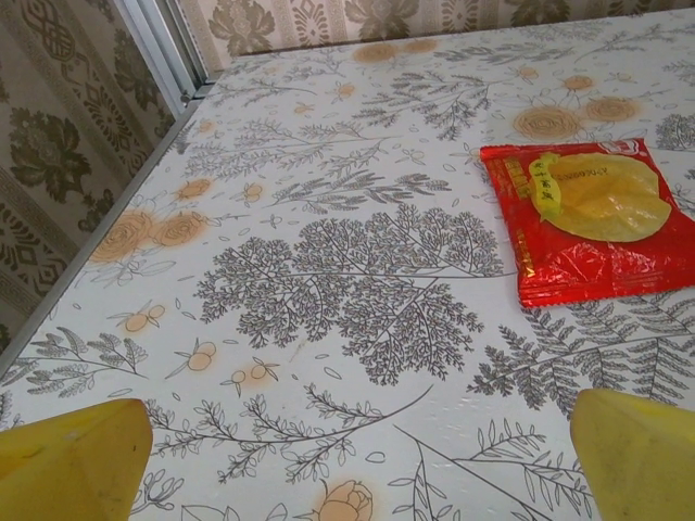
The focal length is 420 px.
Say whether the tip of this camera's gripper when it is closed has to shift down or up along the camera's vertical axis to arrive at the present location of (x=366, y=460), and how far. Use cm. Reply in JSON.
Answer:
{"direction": "down", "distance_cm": 3.8}

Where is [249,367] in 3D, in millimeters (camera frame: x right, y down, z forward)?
(-45, 47, 187)

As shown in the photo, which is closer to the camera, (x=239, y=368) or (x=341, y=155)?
(x=239, y=368)

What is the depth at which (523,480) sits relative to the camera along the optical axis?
0.462 feet

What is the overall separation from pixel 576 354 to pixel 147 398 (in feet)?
0.596

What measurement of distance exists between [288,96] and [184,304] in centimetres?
21.2

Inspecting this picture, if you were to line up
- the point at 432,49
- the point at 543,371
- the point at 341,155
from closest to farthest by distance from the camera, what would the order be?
the point at 543,371 → the point at 341,155 → the point at 432,49

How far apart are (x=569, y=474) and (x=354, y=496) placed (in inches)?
2.87

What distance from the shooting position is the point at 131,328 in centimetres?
21.3

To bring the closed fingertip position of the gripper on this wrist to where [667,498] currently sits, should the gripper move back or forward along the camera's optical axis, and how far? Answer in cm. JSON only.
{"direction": "back", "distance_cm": 2.7}

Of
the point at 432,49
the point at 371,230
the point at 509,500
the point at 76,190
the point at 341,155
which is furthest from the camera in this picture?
the point at 432,49

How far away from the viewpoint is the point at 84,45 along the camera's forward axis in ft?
1.138

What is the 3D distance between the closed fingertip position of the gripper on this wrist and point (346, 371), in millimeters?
85

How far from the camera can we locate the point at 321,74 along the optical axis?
1.216 ft

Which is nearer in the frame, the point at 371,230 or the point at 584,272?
the point at 584,272

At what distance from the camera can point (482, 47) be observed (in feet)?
1.163

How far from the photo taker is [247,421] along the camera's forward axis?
0.171m

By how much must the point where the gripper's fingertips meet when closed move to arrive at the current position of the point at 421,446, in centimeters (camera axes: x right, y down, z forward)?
(2.4, 3.3, 6.0)

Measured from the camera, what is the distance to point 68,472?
0.070 meters

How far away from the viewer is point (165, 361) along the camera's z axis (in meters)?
0.196

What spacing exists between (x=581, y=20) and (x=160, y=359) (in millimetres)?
426

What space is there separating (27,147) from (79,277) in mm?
130

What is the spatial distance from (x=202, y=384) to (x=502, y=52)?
33.3cm

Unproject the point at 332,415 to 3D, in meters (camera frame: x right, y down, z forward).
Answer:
(-0.007, 0.061, 0.167)

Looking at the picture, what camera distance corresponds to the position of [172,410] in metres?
0.179

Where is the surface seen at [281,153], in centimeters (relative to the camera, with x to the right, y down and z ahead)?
(-4.9, -7.6, 29.7)
